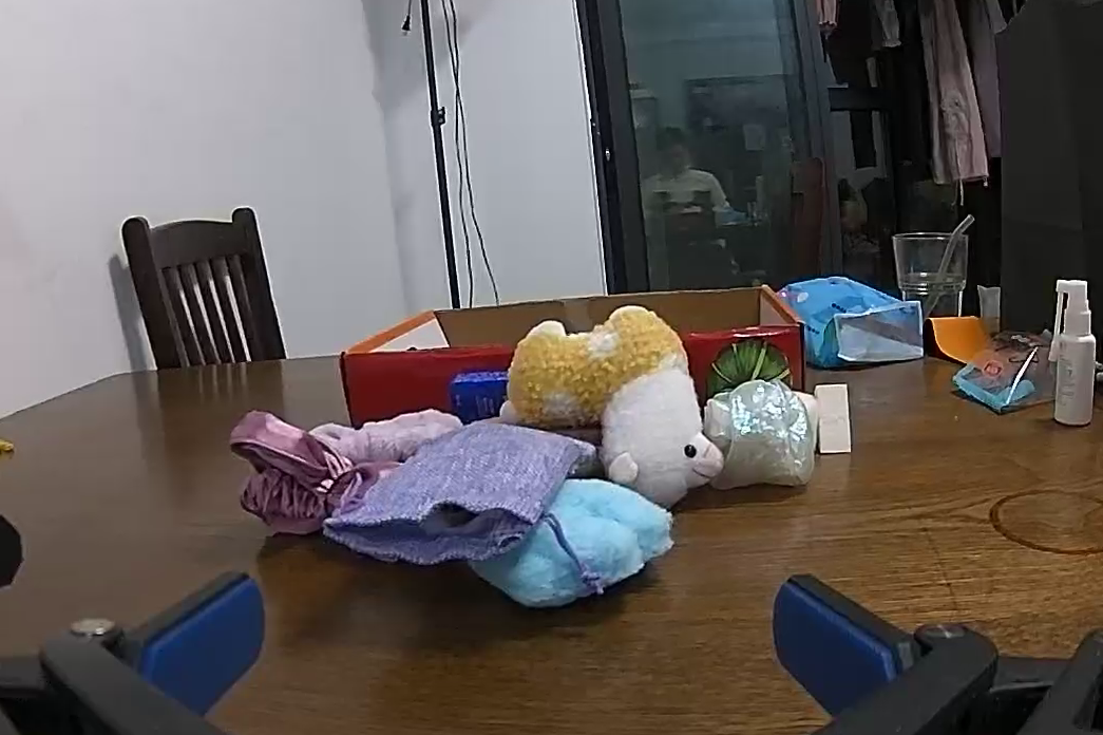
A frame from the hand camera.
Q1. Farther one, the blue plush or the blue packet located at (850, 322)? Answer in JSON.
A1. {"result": "blue packet"}

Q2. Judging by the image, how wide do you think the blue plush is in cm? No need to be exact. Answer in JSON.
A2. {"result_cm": 4}

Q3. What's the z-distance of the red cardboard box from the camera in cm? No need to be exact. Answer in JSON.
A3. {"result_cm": 56}

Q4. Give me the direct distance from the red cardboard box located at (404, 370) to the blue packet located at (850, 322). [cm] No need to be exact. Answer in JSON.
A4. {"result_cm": 38}

